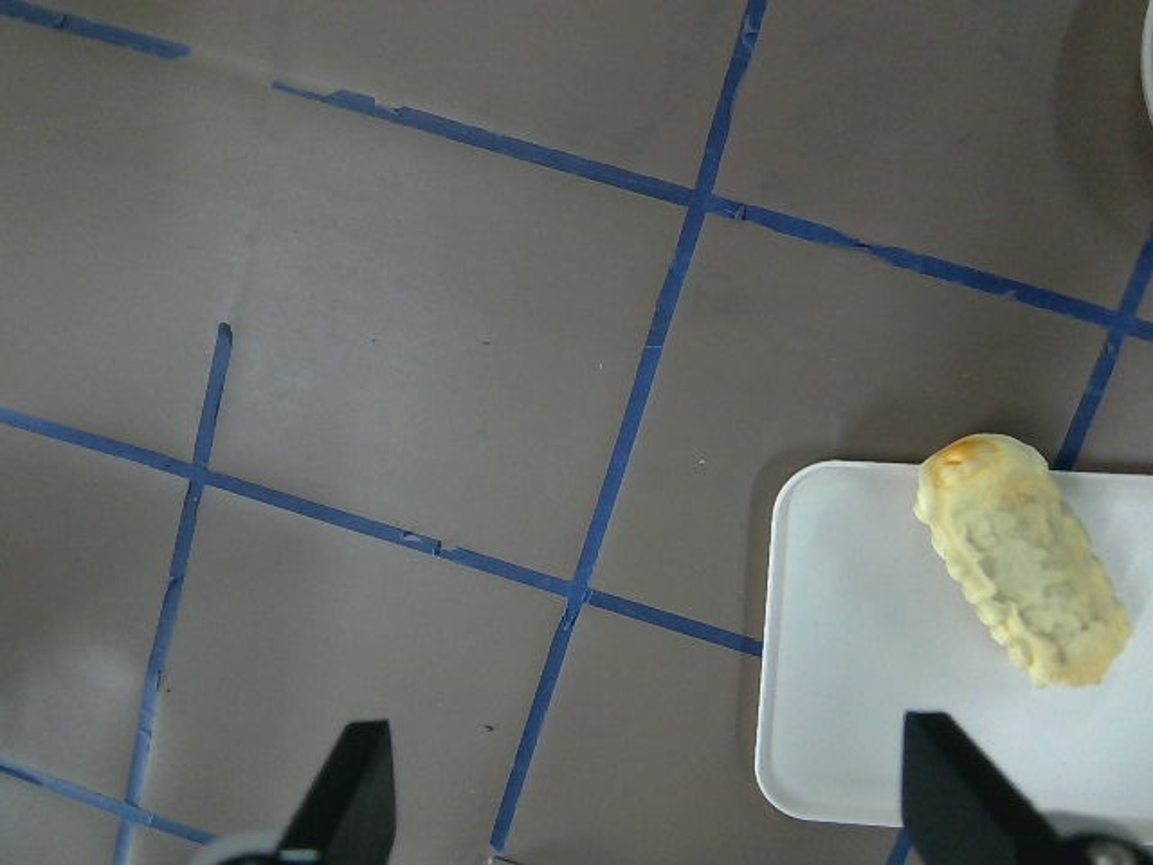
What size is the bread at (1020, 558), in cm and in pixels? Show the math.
Real size ≈ 15.1 cm
Endpoints: (953, 443), (1094, 682)
Apparent size = √((1094 - 953)² + (682 - 443)²) = 277 px
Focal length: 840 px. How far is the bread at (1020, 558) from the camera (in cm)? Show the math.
Depth = focal length × real size / apparent size = 840 × 15.1 / 277 = 45.8 cm
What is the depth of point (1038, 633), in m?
0.437
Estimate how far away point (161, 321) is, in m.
0.500
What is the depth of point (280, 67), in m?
0.468
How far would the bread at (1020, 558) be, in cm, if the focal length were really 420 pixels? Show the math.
Depth = focal length × real size / apparent size = 420 × 15.1 / 277 = 22.9 cm
